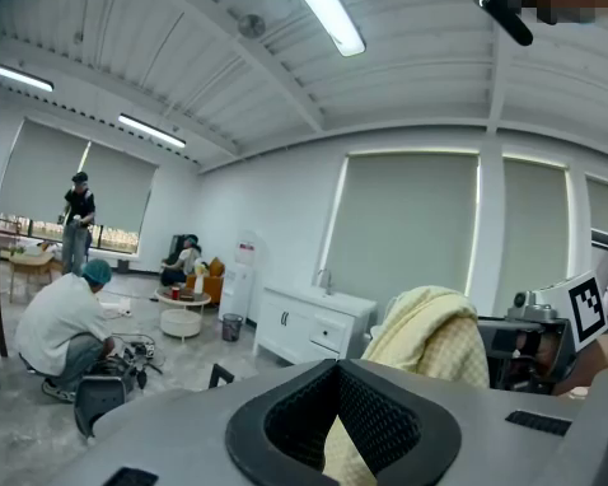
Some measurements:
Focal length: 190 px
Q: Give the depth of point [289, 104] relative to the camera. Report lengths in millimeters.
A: ~2214 millimeters
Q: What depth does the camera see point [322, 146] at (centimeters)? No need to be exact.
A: ~259 centimeters
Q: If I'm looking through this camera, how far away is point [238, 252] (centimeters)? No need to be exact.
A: ~259 centimeters
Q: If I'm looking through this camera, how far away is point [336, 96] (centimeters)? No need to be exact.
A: ~189 centimeters
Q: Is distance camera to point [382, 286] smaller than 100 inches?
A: yes
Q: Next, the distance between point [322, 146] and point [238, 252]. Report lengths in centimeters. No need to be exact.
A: ~186 centimeters
